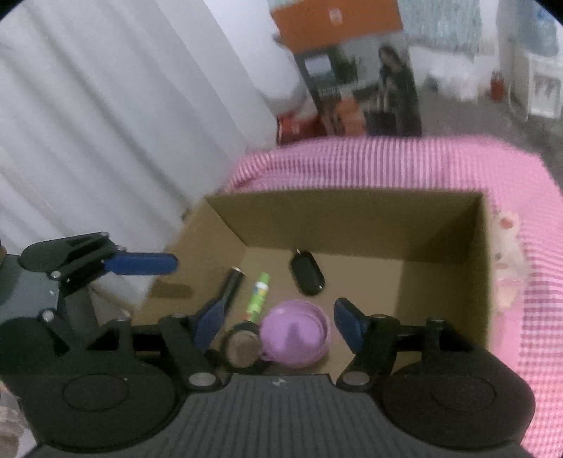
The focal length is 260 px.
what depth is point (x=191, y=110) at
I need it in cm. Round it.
Somewhere near 111 cm.
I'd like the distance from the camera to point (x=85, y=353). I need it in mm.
Roughly 52 mm from the viewpoint.
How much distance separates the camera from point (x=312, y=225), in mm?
Depth: 274 mm.
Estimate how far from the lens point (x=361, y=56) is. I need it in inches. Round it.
The camera is 28 in from point (x=361, y=56).
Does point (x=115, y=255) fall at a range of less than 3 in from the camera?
No.
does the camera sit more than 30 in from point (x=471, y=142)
No.
